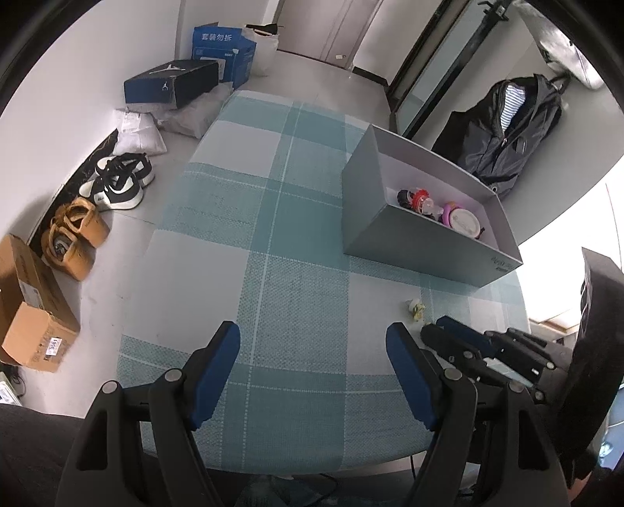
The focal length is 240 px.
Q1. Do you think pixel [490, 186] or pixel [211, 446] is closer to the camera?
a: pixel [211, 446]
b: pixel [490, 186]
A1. a

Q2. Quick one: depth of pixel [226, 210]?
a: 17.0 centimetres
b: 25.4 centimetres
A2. a

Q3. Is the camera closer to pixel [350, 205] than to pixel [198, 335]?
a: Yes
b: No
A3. b

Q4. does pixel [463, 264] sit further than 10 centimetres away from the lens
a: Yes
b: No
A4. a

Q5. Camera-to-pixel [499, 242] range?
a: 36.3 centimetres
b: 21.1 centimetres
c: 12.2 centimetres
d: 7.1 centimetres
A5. b

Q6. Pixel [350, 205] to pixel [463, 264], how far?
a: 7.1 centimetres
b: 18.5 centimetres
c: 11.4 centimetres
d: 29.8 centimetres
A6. c

